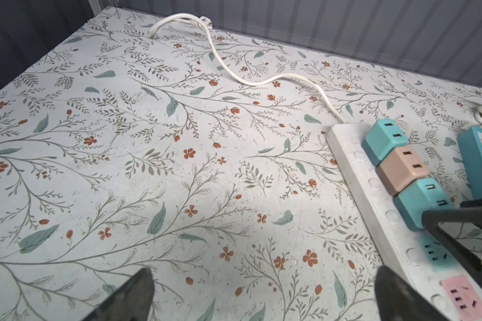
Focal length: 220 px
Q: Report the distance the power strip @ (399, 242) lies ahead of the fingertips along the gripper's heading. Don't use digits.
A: Eleven centimetres
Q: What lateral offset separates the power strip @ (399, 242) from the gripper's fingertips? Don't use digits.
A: Fifteen centimetres to the right
